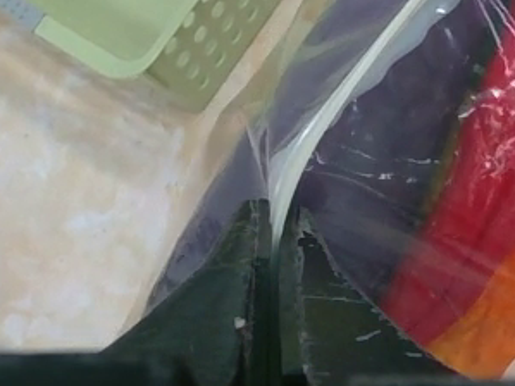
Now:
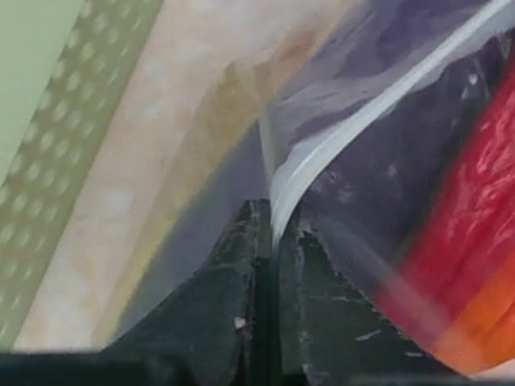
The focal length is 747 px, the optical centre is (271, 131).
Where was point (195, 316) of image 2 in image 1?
on the gripper
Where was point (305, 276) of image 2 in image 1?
on the gripper
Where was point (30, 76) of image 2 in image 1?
out of view
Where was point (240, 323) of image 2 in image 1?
on the gripper
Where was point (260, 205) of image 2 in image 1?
on the gripper
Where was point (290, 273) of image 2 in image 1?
on the gripper
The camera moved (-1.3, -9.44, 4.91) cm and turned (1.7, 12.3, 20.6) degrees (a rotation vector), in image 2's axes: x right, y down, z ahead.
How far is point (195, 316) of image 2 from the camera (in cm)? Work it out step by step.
In image 1: it moves with the camera, so can't triangulate
Depth ≈ 8.9 cm
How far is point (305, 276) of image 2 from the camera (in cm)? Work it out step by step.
In image 1: it moves with the camera, so can't triangulate
Depth ≈ 10.2 cm
